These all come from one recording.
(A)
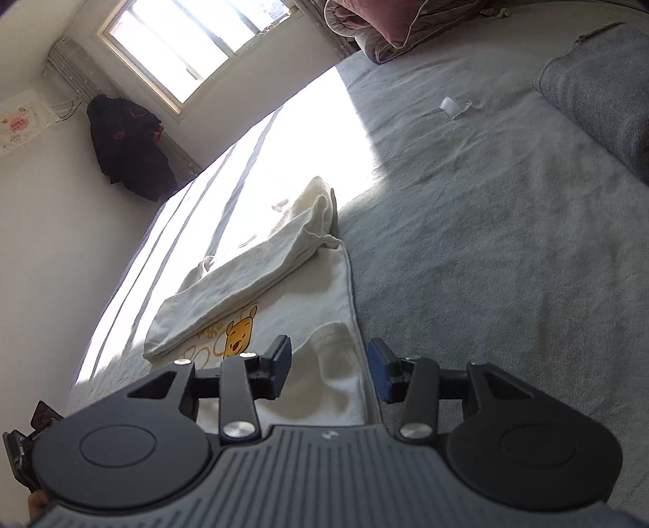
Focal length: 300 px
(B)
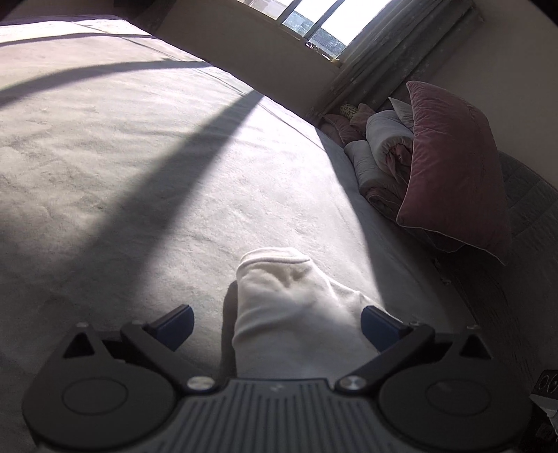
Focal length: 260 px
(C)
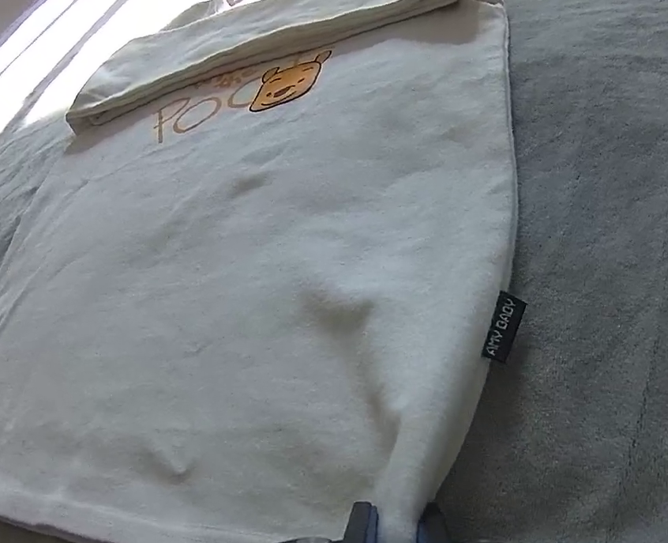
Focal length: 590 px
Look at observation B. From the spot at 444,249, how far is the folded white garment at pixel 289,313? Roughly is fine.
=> about 90 cm
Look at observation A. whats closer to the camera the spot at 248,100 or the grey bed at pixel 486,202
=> the grey bed at pixel 486,202
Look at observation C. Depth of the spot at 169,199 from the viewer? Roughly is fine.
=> about 32 cm
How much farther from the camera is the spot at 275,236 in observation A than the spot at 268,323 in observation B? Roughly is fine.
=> 18 cm
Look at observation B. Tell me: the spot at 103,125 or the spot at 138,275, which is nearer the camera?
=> the spot at 138,275
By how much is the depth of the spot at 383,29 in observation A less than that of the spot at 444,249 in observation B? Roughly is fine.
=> 30 cm
